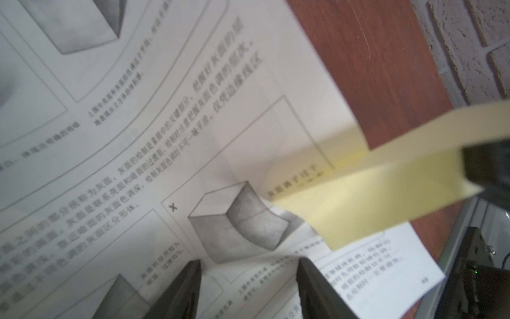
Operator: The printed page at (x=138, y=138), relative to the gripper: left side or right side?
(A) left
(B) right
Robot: A
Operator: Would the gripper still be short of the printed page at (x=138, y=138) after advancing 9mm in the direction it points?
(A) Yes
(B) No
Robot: A
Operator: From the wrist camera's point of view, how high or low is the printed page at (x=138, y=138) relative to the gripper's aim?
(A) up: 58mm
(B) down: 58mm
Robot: A
